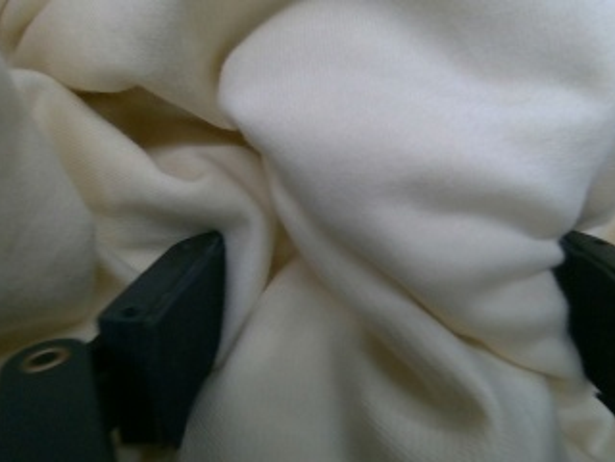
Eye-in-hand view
point-to-point distance the surface at (483, 291)–the surface at (556, 35) = 1.8 inches.
cloth position in the image = (431, 145)
true distance the surface at (356, 385) to the surface at (116, 193) = 2.5 inches.
